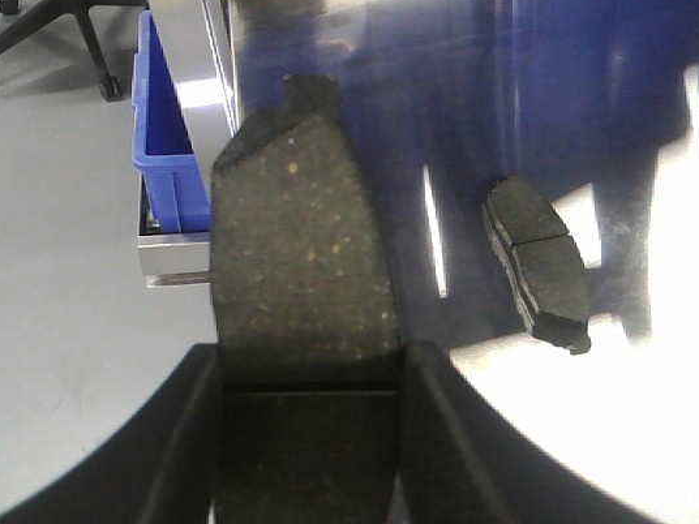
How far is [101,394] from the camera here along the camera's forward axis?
120.2 centimetres

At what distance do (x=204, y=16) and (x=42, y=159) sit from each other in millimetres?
1167

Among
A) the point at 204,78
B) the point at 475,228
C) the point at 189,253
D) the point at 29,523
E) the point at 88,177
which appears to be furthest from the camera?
the point at 88,177

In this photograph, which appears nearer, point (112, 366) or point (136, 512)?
point (136, 512)

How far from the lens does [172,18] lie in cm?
57.9

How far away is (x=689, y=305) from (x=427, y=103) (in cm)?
20.7

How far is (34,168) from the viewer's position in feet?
5.069

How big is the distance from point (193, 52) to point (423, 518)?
58.3 centimetres

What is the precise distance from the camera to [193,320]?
50.58 inches

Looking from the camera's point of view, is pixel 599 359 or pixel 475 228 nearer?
pixel 599 359

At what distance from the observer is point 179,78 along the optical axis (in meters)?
0.630

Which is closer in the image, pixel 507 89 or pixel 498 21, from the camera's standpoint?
pixel 507 89

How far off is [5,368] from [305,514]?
1.302 metres

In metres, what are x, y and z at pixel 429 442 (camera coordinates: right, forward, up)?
(0.012, 0.102, -0.028)

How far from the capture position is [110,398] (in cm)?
119.6

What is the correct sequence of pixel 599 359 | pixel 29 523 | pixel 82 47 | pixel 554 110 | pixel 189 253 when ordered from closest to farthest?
pixel 29 523, pixel 599 359, pixel 554 110, pixel 189 253, pixel 82 47

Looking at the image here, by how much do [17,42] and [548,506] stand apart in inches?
77.87

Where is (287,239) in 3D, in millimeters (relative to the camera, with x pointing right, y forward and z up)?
(-12, 119, 4)

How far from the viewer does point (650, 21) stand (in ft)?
1.615

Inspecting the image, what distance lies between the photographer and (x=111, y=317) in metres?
1.296

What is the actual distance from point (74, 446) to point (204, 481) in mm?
1183

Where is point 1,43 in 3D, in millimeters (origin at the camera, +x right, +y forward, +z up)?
(-942, 1678, 592)

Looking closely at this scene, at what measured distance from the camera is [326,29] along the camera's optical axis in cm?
50.5
